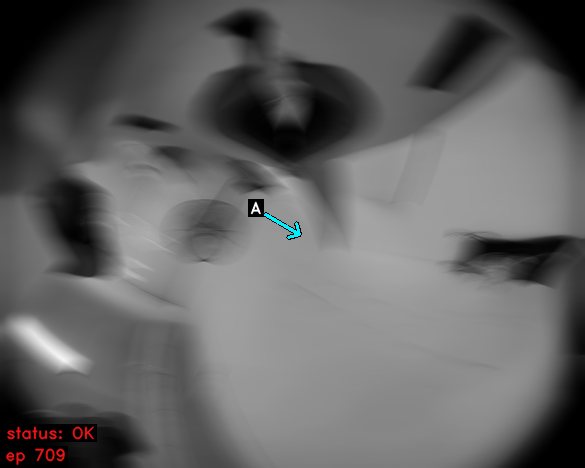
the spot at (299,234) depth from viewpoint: 96.3 cm
